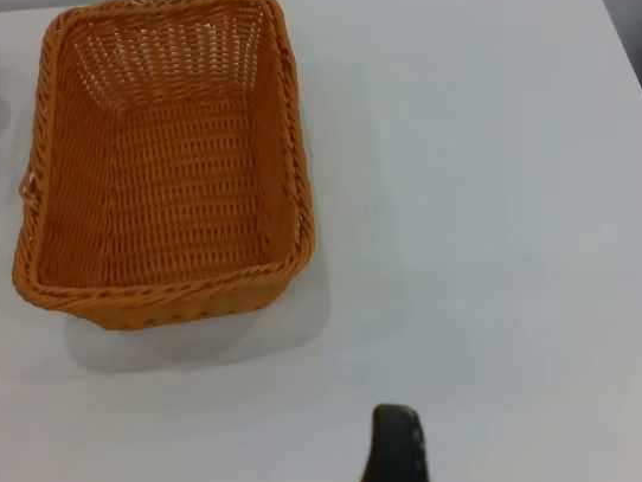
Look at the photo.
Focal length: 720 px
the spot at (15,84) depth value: 0.696 m
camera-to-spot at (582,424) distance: 0.484 m
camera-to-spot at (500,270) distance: 0.555 m
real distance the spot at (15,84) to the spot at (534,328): 0.524 m
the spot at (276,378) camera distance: 0.511 m
